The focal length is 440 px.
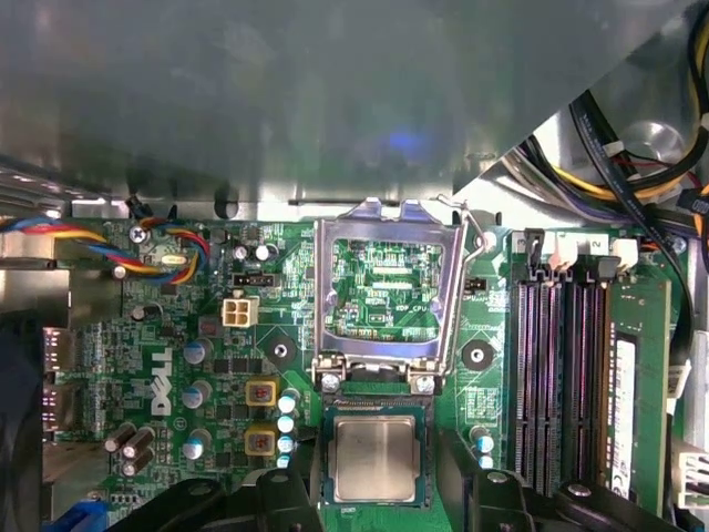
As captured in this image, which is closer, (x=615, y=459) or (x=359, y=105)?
(x=359, y=105)

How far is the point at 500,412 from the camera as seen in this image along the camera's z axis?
168 mm

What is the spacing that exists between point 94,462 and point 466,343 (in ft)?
0.481

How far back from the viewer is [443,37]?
4.9 cm

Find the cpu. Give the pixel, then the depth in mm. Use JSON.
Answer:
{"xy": [377, 457], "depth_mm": 160}

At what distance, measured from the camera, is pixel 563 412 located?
165 mm

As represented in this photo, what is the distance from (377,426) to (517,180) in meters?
0.110

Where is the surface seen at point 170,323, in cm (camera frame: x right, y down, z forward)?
(-7.2, 2.0, 17.0)

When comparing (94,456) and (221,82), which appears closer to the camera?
(221,82)

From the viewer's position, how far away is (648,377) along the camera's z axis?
13.5 centimetres

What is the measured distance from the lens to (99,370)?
6.71 inches

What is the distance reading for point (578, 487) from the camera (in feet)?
0.359

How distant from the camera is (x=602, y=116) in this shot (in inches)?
6.73

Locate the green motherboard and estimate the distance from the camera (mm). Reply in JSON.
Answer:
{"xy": [167, 367], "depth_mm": 170}

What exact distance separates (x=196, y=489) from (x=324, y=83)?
93 millimetres

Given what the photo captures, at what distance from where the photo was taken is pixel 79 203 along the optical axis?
0.177 metres

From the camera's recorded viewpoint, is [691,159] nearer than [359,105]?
No

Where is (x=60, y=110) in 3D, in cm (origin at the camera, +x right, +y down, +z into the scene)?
(-5.1, -2.8, 7.5)

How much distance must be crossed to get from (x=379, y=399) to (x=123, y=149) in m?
0.117
